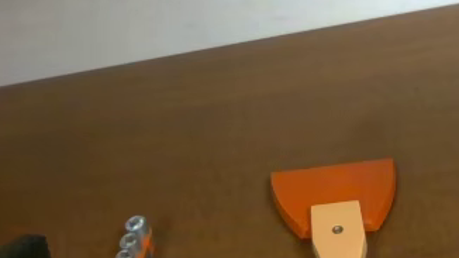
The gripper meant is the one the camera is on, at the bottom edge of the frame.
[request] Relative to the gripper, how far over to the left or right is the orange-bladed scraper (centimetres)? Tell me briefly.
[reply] 4.5 centimeters to the right, more or less.
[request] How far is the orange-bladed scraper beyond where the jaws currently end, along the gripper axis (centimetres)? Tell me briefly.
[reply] Roughly 19.2 centimeters ahead of the tips.
